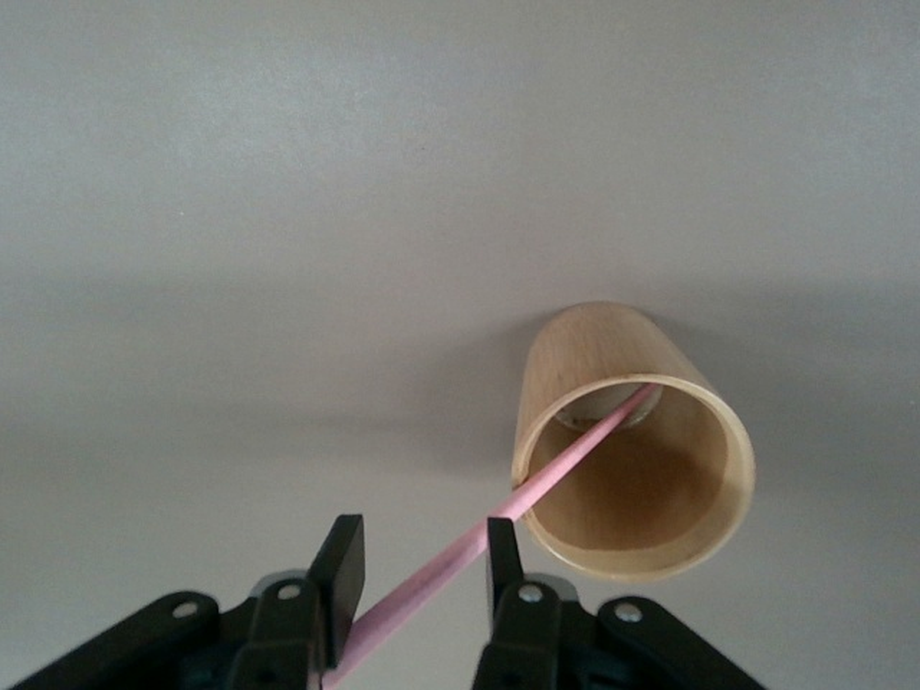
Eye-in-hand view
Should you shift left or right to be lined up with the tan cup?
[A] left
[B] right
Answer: [B] right
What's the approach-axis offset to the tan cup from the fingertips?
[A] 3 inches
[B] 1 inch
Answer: [A] 3 inches
